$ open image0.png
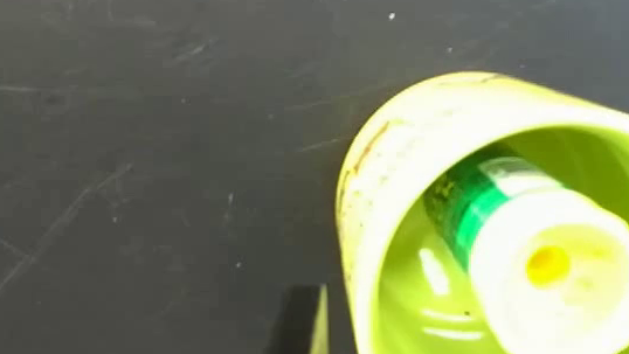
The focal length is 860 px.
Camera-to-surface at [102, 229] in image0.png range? 27.2 cm
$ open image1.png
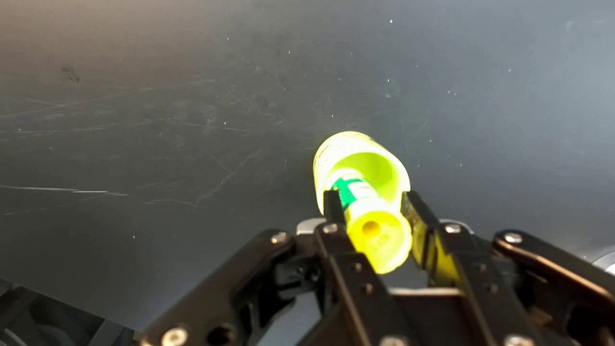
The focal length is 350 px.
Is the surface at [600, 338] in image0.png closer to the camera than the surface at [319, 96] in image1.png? Yep
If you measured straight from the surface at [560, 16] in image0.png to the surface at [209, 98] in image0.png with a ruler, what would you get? 11.0 cm
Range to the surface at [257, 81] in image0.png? 26.3 cm
